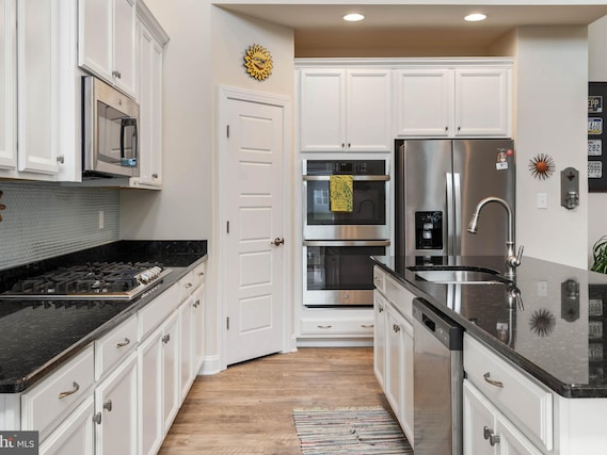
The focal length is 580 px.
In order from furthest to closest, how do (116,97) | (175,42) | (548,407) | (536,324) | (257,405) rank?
1. (175,42)
2. (257,405)
3. (116,97)
4. (536,324)
5. (548,407)

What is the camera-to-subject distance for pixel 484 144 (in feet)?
15.0

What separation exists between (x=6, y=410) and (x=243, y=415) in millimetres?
2269

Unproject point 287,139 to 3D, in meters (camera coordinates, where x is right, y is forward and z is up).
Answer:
(-0.13, 4.65, 0.71)

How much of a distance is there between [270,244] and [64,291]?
2.43 meters

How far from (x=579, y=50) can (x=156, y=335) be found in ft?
13.4

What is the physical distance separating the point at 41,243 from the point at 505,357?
2212 mm

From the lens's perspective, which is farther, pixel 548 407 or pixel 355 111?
pixel 355 111

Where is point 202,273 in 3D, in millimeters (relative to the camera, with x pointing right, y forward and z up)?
(-690, 3962, -312)

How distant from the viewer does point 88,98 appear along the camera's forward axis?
7.54 ft

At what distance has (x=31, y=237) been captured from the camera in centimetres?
267

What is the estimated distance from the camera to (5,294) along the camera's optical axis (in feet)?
7.18

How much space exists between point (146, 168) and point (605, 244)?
4056 mm

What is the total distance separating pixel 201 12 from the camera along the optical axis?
13.6 ft

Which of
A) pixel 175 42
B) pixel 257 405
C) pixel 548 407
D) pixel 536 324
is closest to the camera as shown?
pixel 548 407

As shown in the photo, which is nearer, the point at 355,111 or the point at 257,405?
the point at 257,405

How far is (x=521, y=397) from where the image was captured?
1316mm

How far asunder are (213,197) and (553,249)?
9.07 ft

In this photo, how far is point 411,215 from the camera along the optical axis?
4.56m

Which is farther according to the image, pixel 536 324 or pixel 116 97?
pixel 116 97

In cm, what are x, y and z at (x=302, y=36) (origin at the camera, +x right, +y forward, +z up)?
(-1, 508, 167)

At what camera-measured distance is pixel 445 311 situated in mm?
1857

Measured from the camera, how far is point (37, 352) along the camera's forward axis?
140cm
